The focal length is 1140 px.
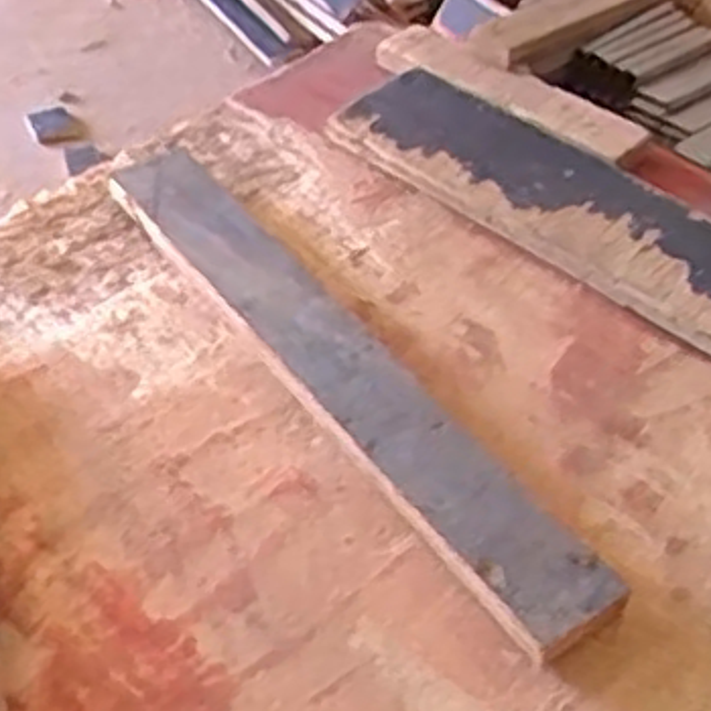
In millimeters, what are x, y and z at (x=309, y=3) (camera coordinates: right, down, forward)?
(-72, -553, 1814)

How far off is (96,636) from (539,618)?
0.594 feet

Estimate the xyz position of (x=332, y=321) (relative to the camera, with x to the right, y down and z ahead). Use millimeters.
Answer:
(-12, -17, 569)

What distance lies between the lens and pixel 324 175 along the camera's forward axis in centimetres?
68.8

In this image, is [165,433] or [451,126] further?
[451,126]

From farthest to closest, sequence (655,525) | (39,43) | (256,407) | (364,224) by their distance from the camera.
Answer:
(39,43)
(364,224)
(256,407)
(655,525)

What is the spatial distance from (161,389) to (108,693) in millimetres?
164

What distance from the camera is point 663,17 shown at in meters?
0.792

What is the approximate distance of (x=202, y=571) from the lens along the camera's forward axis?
486 millimetres

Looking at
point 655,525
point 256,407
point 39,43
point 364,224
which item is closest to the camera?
point 655,525

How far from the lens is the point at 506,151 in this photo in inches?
26.55

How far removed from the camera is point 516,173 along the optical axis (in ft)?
2.137

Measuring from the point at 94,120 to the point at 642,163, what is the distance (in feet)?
3.986

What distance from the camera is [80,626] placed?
0.467 m

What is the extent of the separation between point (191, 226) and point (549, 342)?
0.200m

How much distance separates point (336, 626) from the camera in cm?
46.7

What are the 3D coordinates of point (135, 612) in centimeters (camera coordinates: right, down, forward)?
(-9.2, 10.7, 47.2)

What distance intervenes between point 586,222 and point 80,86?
1340 millimetres

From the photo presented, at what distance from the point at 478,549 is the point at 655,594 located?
0.256ft

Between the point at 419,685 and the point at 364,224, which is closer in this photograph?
the point at 419,685

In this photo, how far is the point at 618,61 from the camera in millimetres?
793

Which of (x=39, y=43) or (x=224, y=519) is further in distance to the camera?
(x=39, y=43)

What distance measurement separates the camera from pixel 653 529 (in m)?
0.496
